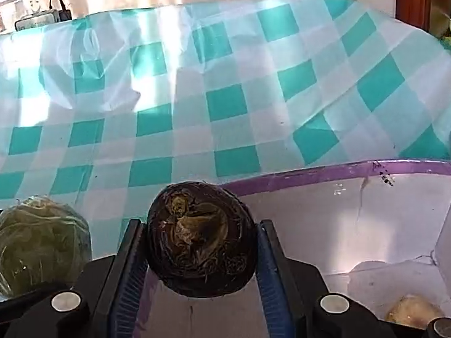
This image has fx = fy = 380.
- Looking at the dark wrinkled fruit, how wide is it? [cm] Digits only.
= 3
